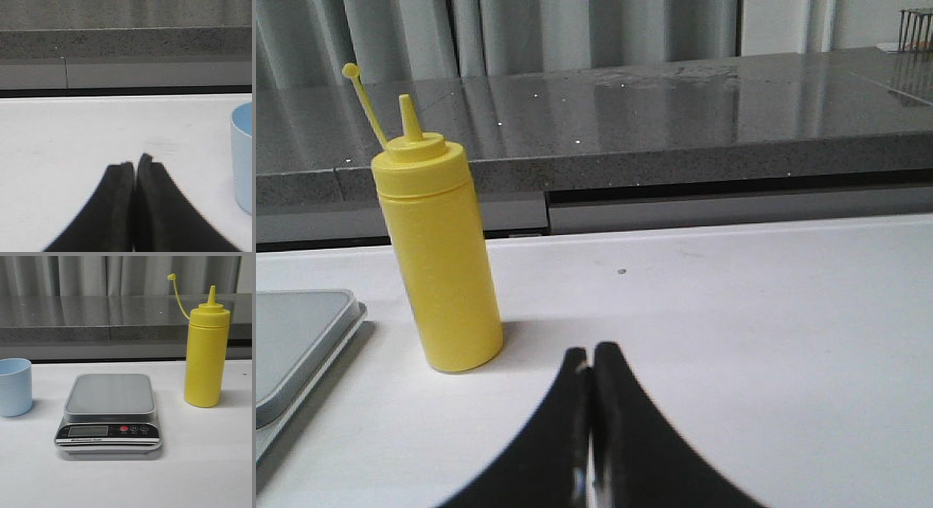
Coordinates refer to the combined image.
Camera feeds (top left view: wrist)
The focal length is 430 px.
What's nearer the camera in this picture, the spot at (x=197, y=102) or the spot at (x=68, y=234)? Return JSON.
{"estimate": "spot at (x=68, y=234)"}
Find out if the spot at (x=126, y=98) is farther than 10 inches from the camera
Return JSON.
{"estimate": true}
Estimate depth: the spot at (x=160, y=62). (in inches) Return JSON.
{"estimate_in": 22.7}
